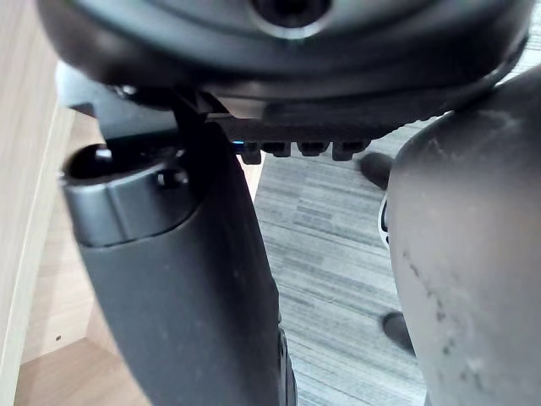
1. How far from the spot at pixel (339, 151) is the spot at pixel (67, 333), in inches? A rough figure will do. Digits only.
27
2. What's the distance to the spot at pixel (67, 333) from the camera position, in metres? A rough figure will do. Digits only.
0.52
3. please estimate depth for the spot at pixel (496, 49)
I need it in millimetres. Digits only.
45
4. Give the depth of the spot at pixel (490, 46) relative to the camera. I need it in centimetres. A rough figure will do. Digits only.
4
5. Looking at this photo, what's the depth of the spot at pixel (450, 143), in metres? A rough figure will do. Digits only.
0.07
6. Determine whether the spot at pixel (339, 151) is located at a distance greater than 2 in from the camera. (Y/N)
Y
